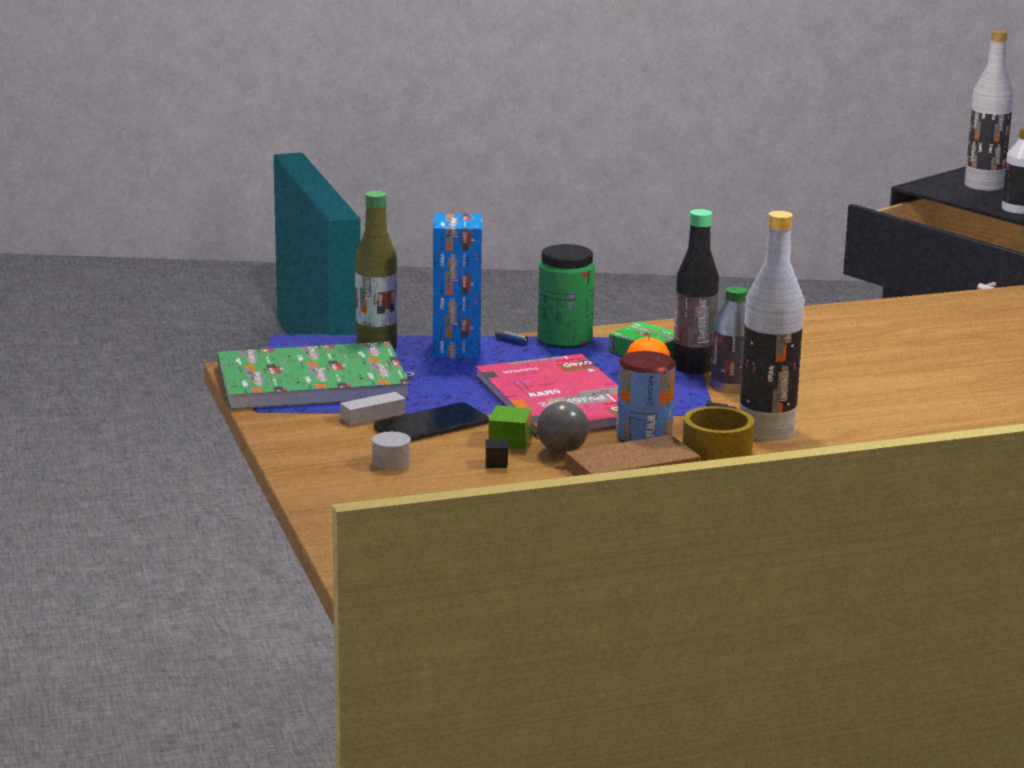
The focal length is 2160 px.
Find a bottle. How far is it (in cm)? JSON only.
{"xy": [376, 277], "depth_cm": 309.8}
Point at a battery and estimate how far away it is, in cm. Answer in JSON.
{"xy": [511, 337], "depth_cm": 318.1}
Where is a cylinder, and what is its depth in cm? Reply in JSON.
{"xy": [391, 450], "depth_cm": 273.6}
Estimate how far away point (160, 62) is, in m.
5.863
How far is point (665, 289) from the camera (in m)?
5.888
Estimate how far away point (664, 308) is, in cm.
574.0
